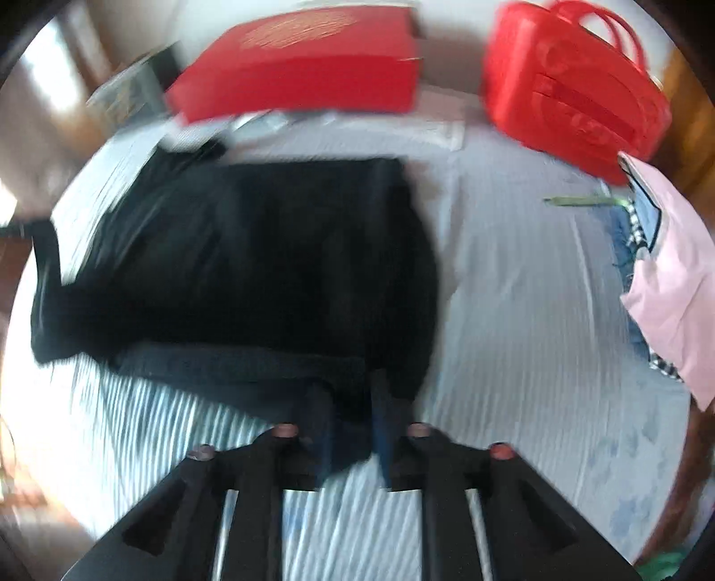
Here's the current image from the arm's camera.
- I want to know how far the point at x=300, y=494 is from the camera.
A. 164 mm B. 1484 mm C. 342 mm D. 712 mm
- A.
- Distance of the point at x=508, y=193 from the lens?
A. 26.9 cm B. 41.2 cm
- A.
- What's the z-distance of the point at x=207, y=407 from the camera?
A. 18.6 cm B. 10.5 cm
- A.
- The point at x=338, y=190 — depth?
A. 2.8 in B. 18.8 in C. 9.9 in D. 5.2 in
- C.
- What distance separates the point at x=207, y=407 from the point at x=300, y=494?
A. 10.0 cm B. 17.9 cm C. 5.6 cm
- A.
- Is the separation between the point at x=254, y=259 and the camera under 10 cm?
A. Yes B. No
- B.
